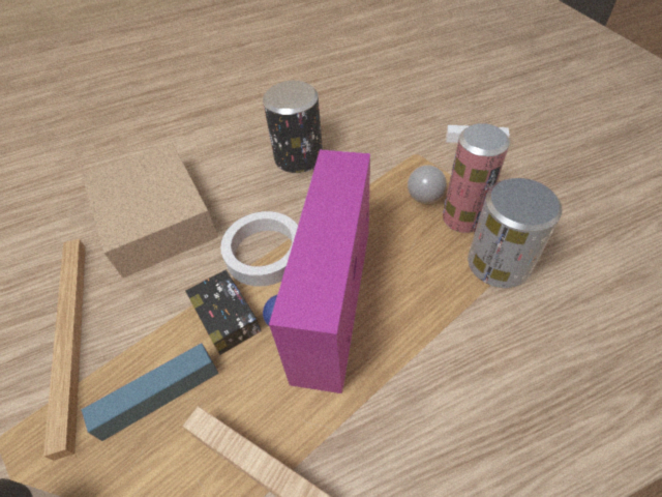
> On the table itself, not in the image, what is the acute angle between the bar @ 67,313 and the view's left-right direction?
73°
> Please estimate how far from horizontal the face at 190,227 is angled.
90°
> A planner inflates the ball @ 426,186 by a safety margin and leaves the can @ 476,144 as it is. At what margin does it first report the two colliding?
0.8 cm
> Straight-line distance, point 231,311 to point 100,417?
15.5 cm
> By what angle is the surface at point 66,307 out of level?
0°
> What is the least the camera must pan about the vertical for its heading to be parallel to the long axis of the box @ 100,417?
61°
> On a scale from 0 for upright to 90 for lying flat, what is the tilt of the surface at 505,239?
0°
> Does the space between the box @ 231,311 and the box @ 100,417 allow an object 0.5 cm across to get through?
Yes
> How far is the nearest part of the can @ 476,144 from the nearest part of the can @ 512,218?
1.6 cm
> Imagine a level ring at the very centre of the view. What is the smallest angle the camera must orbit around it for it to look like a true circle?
38°
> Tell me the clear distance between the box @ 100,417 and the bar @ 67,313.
1.9 cm
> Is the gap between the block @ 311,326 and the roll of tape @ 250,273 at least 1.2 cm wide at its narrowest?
Yes
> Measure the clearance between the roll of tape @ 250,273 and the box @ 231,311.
0.7 cm
